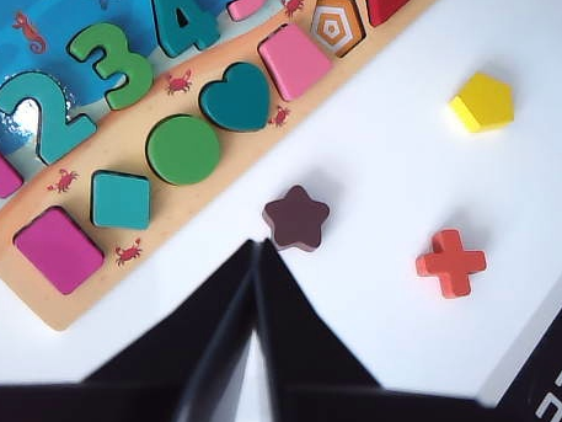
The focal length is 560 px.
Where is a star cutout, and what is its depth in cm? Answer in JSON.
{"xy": [295, 218], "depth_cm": 27.6}
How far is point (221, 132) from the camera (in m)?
0.280
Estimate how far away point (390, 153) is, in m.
0.309
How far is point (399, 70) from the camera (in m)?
0.327
